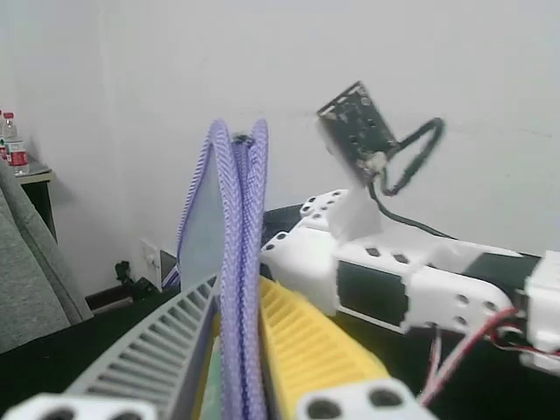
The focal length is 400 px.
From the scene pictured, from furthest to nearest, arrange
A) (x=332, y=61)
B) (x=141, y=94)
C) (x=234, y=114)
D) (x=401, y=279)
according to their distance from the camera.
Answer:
(x=141, y=94) → (x=234, y=114) → (x=332, y=61) → (x=401, y=279)

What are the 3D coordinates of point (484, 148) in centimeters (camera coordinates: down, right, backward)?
(-9.2, 35.0, -65.2)

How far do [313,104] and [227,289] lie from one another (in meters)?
0.827

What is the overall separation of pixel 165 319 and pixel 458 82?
0.696 m

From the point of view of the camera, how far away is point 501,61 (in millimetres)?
613

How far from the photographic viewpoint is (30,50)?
1577 millimetres

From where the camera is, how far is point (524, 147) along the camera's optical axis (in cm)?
61.0

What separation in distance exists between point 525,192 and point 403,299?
0.543m

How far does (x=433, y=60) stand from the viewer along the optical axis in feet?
2.259

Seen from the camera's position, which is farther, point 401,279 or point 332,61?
point 332,61

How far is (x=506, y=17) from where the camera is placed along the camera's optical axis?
596 millimetres

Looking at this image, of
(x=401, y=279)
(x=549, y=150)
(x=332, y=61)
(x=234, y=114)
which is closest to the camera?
(x=401, y=279)

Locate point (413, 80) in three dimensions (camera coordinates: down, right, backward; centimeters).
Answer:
(-22.4, 25.8, -72.0)

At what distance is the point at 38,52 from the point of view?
1581 millimetres

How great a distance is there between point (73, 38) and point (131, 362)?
179.1cm

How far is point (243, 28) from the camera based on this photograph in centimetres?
99.8

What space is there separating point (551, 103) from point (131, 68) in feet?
4.167

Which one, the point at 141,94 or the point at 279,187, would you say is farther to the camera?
the point at 141,94

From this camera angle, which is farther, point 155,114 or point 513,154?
point 155,114

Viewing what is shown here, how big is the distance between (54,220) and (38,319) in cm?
133.1

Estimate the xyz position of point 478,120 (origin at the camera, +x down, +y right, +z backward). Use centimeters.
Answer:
(-13.7, 34.0, -65.2)

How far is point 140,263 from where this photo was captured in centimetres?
174.5

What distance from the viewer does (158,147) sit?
1.424 metres
